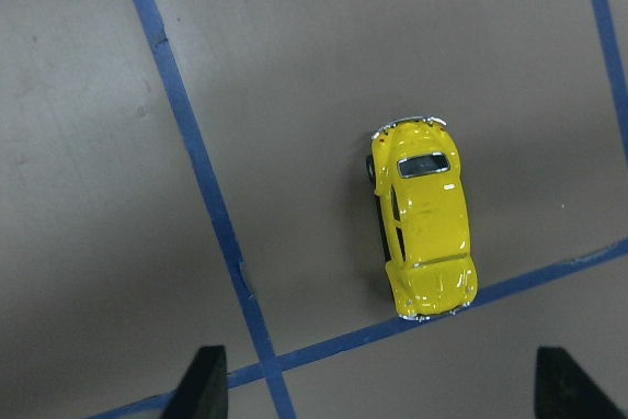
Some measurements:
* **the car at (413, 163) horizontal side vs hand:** Right.
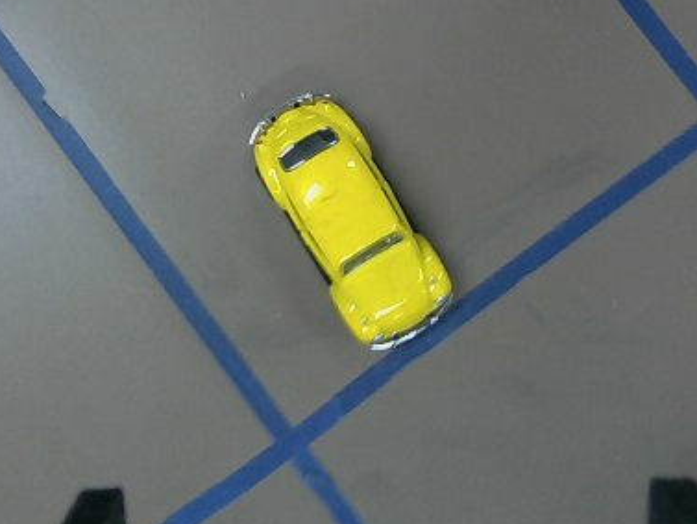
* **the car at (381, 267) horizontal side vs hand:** Right.
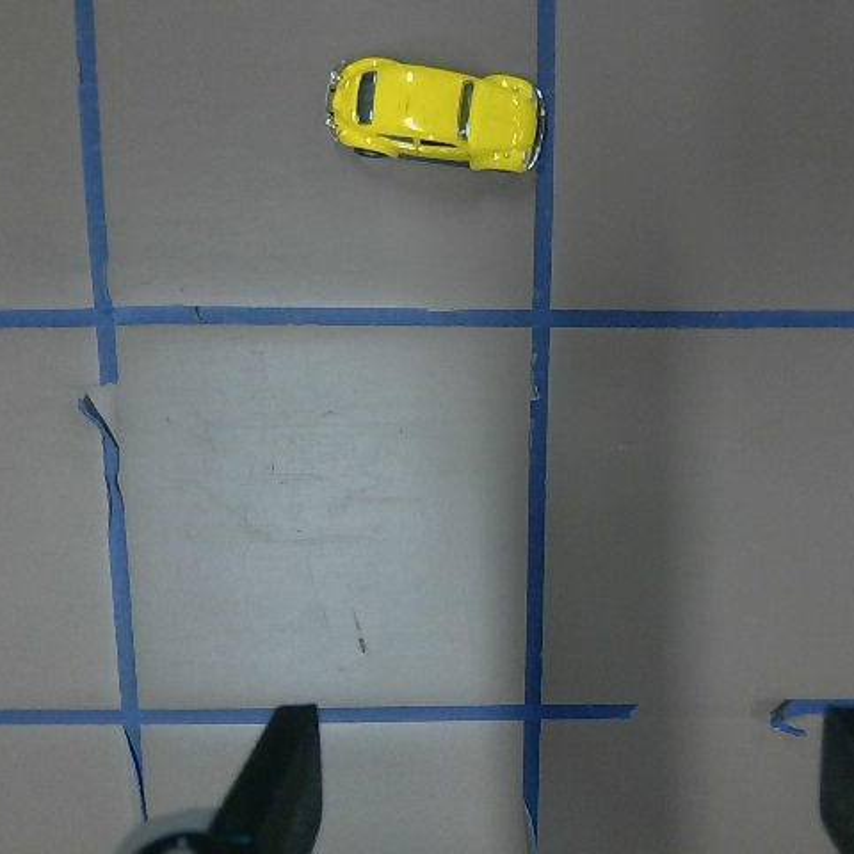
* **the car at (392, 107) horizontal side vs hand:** Left.
